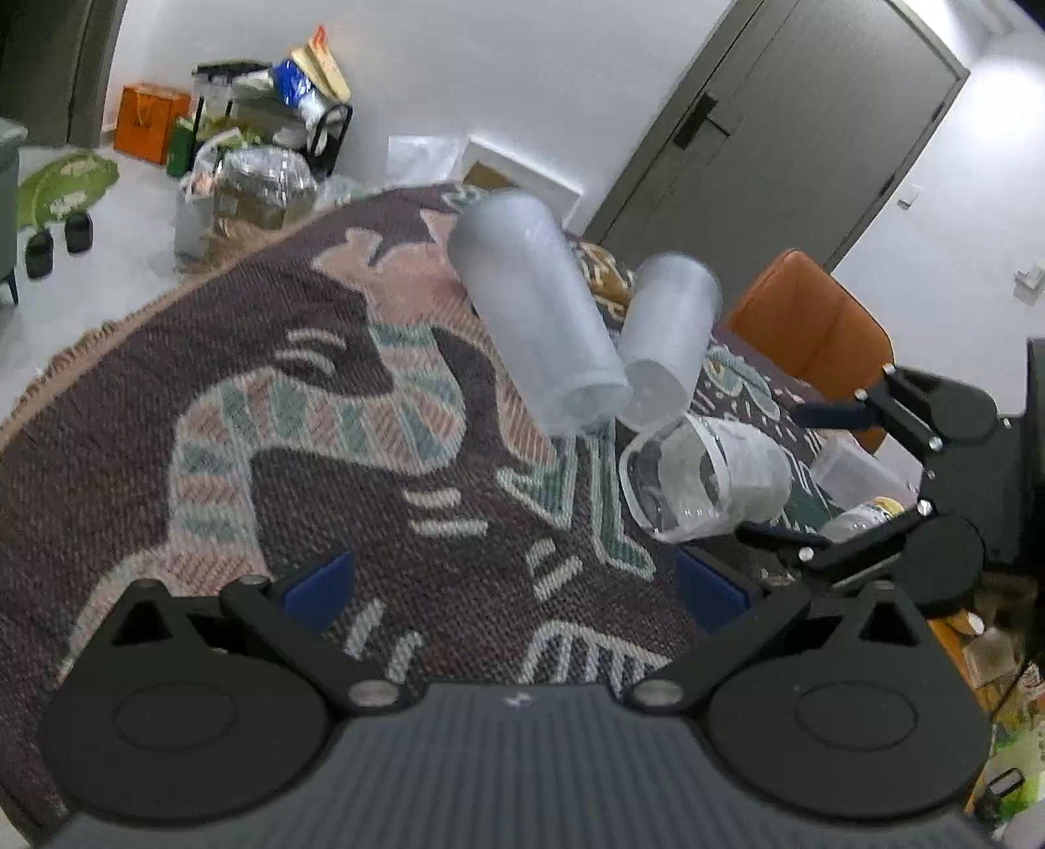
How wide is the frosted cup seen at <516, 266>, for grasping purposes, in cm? Best guess: 6.5 cm.
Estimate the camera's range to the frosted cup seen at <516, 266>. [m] Looks like 0.274 m.
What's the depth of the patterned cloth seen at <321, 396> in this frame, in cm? I'd say 21.9 cm.
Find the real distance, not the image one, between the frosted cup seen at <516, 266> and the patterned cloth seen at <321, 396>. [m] Around 0.135 m.
